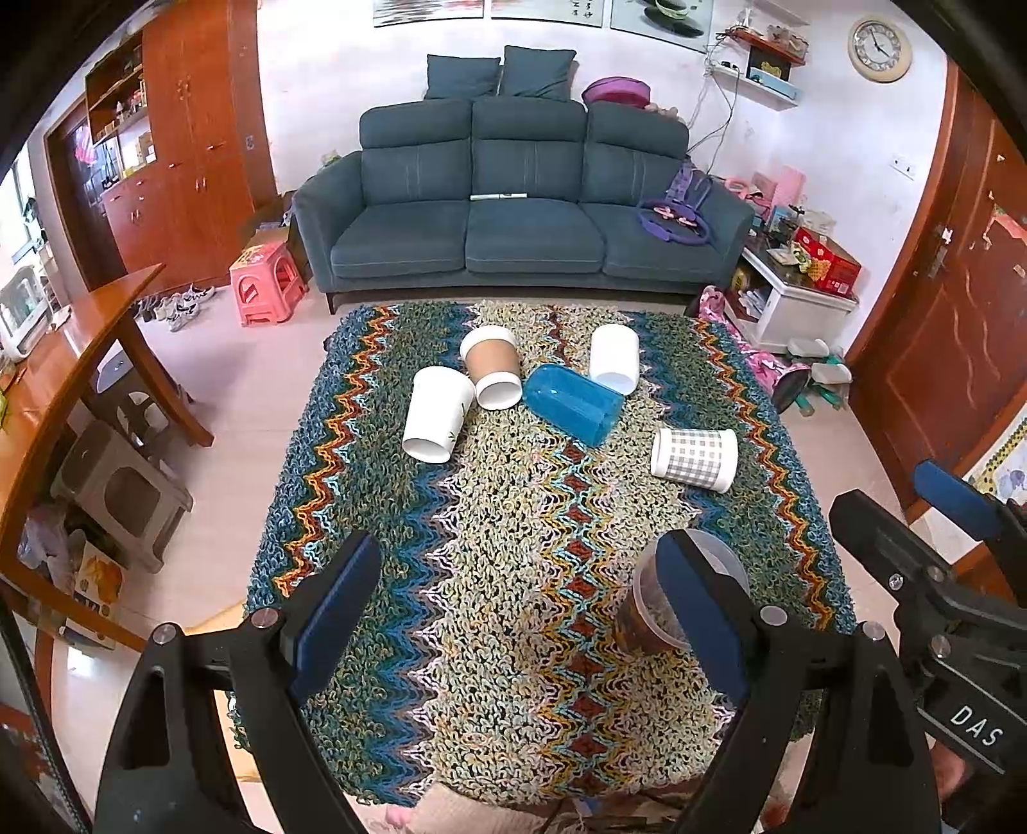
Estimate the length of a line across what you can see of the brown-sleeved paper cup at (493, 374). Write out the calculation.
Physical size ≈ 10.1 cm
Endpoints: (484, 326), (500, 409)
Size in the image = √((500 - 484)² + (409 - 326)²) = 85 px
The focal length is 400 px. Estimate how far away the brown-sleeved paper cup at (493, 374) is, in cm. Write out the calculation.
Depth = focal length · physical size / size in the image = 400 · 10.1 / 85 = 47.5 cm
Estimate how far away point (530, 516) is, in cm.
38.1
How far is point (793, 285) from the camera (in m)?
1.322
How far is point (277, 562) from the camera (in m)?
0.326
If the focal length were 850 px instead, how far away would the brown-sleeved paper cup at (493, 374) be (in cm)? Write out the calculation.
Depth = focal length · physical size / size in the image = 850 · 10.1 / 85 = 101.0 cm
